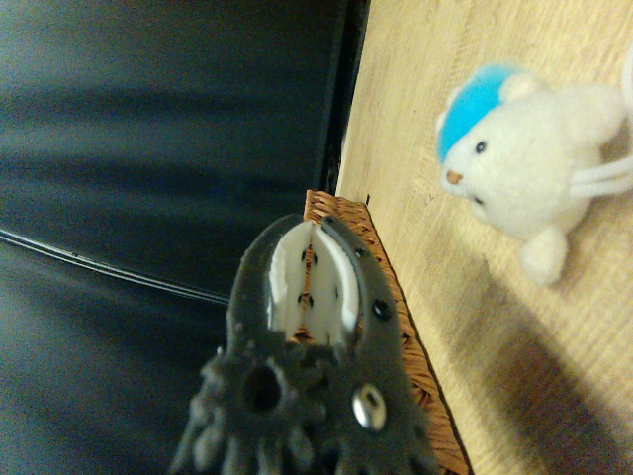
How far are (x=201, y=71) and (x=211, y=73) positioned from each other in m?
0.02

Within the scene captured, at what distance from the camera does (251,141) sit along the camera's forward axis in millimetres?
656

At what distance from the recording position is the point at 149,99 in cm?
63.7

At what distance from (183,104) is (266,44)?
222mm

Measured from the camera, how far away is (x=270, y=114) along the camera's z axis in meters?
0.64

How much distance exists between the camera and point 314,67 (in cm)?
61.5

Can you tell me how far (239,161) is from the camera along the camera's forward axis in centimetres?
66.9

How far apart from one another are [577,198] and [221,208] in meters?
0.69

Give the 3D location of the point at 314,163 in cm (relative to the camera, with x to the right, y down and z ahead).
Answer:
(4.8, -11.9, 67.4)

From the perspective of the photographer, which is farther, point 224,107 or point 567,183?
point 224,107

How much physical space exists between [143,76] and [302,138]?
0.37m

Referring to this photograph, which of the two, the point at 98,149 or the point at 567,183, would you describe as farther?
the point at 98,149

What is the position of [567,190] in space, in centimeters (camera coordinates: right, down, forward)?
(5.8, -0.5, 5.8)

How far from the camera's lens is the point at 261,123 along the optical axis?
0.65 m

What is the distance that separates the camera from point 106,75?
62.3cm

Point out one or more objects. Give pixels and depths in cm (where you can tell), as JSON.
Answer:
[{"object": "wooden table", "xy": [554, 346]}, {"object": "white plush toy", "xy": [524, 169], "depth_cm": 6.3}, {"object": "wicker basket", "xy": [393, 288]}]

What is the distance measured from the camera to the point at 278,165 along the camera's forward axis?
67.3cm
